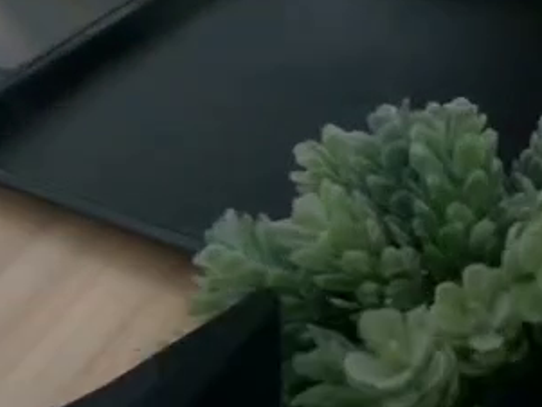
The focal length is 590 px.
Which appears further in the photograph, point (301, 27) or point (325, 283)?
point (301, 27)

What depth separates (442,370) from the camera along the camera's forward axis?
8.0 centimetres

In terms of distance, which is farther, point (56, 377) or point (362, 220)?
point (56, 377)

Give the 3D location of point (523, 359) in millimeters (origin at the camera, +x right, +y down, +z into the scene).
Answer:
(38, 23, 82)

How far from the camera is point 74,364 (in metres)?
0.256

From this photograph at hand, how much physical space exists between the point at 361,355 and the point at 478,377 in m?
0.018

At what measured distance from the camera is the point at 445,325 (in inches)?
3.24

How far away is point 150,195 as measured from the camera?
0.349m

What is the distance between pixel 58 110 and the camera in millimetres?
460

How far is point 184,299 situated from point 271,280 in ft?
0.577

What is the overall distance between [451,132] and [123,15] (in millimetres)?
466

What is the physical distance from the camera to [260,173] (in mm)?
344

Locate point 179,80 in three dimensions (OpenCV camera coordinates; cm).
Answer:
(-6.6, -9.2, 45.9)

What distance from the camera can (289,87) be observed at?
415mm

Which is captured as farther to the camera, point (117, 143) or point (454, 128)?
point (117, 143)

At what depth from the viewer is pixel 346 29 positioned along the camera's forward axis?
464mm

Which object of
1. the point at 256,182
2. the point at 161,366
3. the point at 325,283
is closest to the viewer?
the point at 161,366

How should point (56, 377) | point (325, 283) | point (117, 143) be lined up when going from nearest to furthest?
point (325, 283)
point (56, 377)
point (117, 143)

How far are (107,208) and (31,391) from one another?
100mm

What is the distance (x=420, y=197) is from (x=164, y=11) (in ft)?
1.599

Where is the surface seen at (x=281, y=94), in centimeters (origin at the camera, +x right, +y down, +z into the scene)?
(0.9, -7.5, 40.8)

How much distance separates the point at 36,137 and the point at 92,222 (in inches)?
5.31

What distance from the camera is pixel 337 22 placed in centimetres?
47.6
